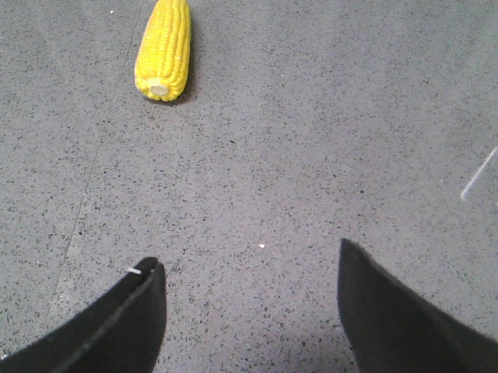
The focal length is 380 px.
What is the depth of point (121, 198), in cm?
32.4
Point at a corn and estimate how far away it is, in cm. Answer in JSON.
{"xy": [161, 64], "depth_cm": 37.0}
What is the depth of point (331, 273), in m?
0.29
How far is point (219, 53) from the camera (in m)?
0.45
